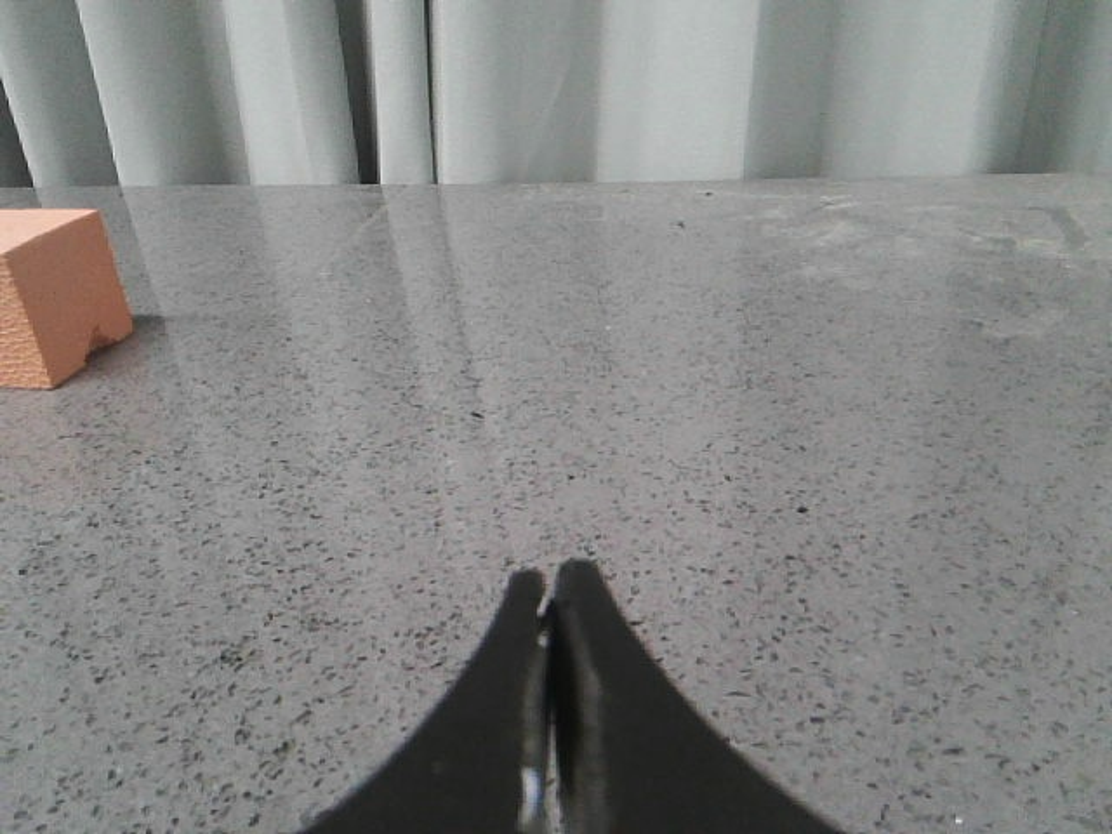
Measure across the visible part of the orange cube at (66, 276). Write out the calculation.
True span ≈ 7.5 cm
Endpoints: (66, 209), (66, 379)
Span in the image = 379 - 209 = 170 px
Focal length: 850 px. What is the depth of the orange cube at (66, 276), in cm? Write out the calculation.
Depth = focal length · true span / span in the image = 850 · 7.5 / 170 = 37.5 cm
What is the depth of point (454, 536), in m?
0.262
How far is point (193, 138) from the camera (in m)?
0.686
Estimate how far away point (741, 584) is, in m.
0.238
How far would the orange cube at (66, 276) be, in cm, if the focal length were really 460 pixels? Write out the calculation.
Depth = focal length · true span / span in the image = 460 · 7.5 / 170 = 20.3 cm
